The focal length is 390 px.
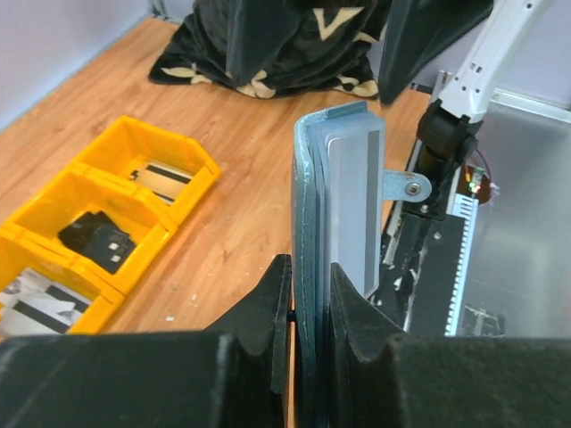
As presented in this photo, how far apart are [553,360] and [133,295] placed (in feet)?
1.880

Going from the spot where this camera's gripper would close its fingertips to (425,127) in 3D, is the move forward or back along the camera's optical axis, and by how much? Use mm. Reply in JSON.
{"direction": "forward", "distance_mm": 414}

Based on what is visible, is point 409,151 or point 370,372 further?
point 409,151

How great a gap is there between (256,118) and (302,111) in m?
0.093

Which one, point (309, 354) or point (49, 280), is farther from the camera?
point (49, 280)

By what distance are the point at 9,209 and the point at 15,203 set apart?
13 mm

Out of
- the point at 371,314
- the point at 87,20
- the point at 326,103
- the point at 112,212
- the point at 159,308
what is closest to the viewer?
the point at 371,314

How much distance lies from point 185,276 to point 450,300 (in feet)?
1.242

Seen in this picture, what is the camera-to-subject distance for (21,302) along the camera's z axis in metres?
0.531

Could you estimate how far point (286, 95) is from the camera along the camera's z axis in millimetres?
787

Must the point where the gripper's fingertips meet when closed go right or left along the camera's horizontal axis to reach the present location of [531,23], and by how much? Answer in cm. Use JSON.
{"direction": "right", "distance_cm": 28.8}

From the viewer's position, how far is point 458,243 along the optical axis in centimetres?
58.0

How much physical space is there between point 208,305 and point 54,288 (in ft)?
0.685

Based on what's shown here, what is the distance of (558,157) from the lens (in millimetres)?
688

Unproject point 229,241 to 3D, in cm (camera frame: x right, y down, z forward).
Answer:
(-8.3, 4.1, 59.4)

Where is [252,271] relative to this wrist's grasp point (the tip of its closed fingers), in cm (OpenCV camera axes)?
(-5.7, 6.3, 41.5)

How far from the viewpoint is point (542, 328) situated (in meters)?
0.500

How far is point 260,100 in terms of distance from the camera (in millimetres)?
783

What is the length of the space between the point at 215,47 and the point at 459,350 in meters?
0.818

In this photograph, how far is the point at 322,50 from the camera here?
69.0 centimetres

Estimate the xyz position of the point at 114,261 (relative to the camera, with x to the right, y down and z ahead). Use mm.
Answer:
(-241, 68, 562)

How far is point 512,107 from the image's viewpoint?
0.772 m

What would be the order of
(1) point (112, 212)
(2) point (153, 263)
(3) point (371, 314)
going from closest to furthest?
(3) point (371, 314) < (2) point (153, 263) < (1) point (112, 212)

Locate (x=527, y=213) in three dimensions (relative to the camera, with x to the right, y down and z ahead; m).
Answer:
(0.407, -0.001, 0.614)

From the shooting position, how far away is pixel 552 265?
0.556 metres

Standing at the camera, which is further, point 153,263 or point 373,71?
point 373,71

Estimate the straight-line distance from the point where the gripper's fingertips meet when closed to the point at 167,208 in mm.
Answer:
454
